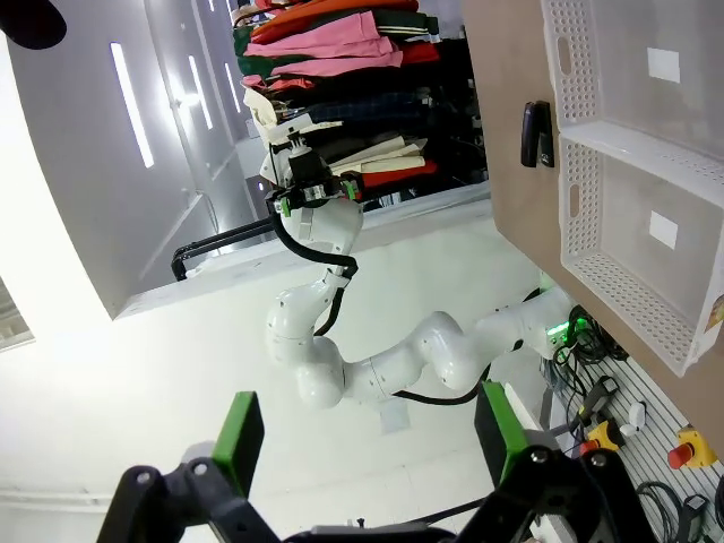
> Please tell me whether the spot at pixel (327,294) or the spot at pixel (104,373) is farther from the camera.
Options: the spot at pixel (327,294) | the spot at pixel (104,373)
the spot at pixel (104,373)
> Is the spot at pixel (258,232) nearer the camera than the spot at pixel (364,140) is?
Options: Yes | No
No
> When you look at this picture and think about how far things are from the camera, which would you say is nearer, the spot at pixel (105,85) or the spot at pixel (428,96)?
Options: the spot at pixel (105,85) | the spot at pixel (428,96)
the spot at pixel (428,96)
> Distance, the spot at pixel (364,140) to the spot at pixel (428,96)?
Options: 0.20 metres | 0.37 metres | 0.67 metres
0.37 metres
> Can you tell how far the spot at pixel (154,381) is from the camera?
Options: 3.13 metres | 1.53 metres | 2.19 metres
2.19 metres
> How far from the spot at pixel (105,85) is the spot at pixel (104,373)?
Options: 0.99 metres | 3.79 metres | 1.94 metres | 0.51 metres
1.94 metres
